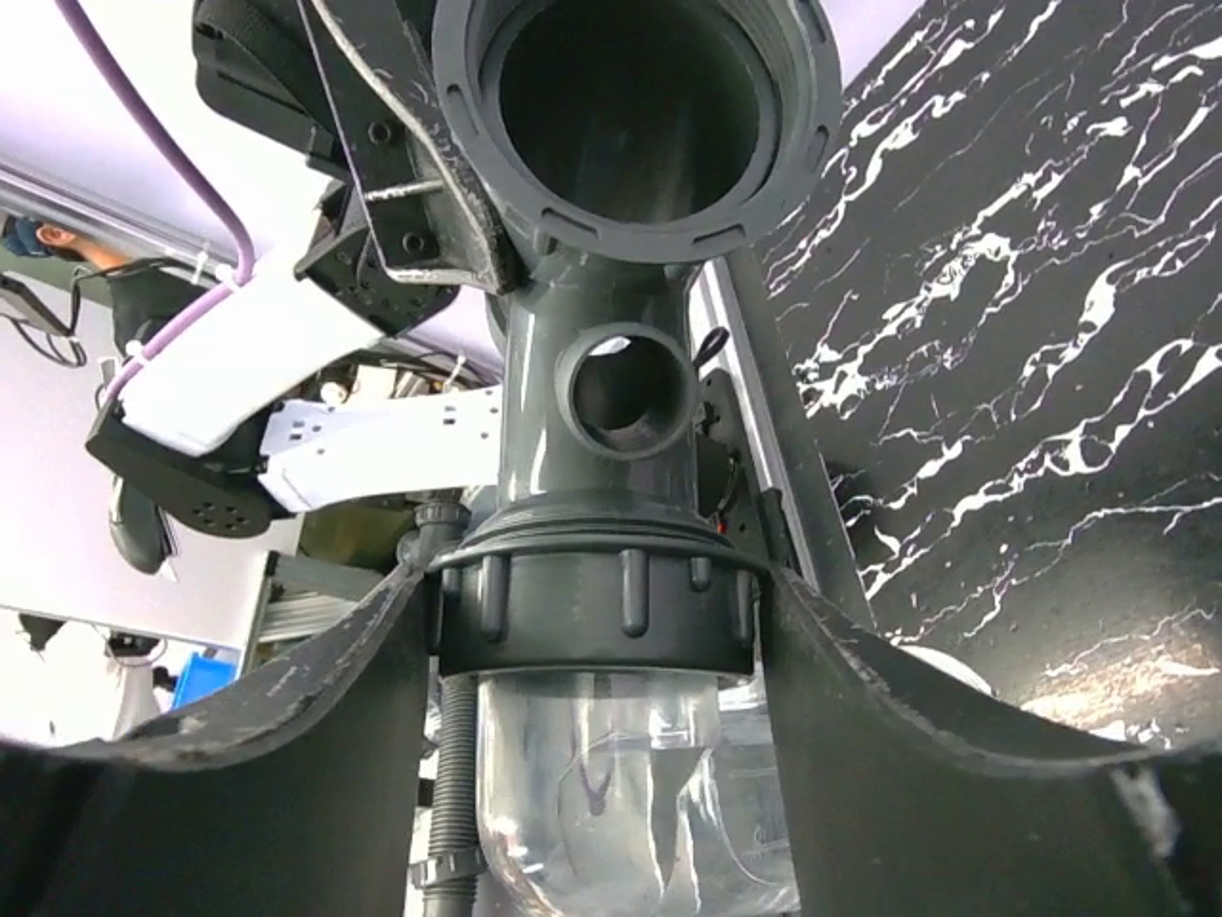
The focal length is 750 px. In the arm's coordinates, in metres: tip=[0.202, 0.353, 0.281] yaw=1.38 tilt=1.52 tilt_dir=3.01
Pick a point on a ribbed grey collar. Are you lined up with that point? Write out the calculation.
Ribbed grey collar: pixel (598, 597)
Going straight down, the gripper lands at: (609, 564)
Offset right in the picture ≈ 0.015 m
Offset up in the picture ≈ -0.016 m
Picture right, in the arm's axes = (cos(yaw), sin(yaw)) = (cos(1.38), sin(1.38)) = (0.190, 0.982)
Picture up, in the arm's axes = (-sin(yaw), cos(yaw)) = (-0.982, 0.190)
Move = offset right × picture right + offset up × picture up = 0.015 × (0.190, 0.982) + (-0.016) × (-0.982, 0.190) = (0.019, 0.012) m
New position = tip + move = (0.202, 0.353) + (0.019, 0.012) = (0.221, 0.365) m
Length of the move = √(0.019² + 0.012²) = 0.022 m
Lined up (within 0.02 m)? 0.022 ≥ 0.02, so no
